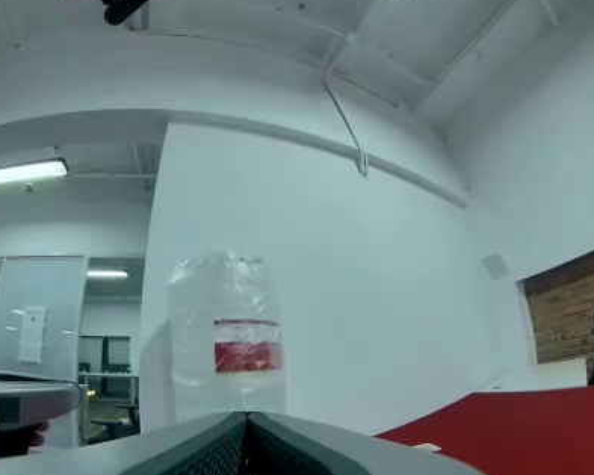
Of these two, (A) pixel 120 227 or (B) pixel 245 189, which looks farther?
(A) pixel 120 227

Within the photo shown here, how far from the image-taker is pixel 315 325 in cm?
71.5

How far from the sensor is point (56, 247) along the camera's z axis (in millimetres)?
1755

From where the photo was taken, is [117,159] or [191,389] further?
[117,159]

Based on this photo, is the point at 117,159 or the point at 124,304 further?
the point at 124,304

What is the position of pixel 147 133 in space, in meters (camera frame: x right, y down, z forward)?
(-0.655, -0.517, 0.914)

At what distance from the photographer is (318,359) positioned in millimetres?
663

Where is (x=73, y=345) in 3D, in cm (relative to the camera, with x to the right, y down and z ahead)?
(-220.3, 96.3, 141.3)

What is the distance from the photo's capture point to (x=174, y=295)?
39.1cm

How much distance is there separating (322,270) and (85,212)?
9.526 feet

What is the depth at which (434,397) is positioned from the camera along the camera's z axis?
79.9 centimetres

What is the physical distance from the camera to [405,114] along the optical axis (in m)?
1.93

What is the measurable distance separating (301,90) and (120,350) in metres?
3.58

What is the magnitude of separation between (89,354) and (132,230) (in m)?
2.03

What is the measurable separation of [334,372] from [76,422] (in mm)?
2593

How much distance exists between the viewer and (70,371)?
1.28 metres

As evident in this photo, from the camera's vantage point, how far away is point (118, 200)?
2.31 metres

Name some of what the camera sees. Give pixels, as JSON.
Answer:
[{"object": "clear plastic water bottle", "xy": [230, 335]}]
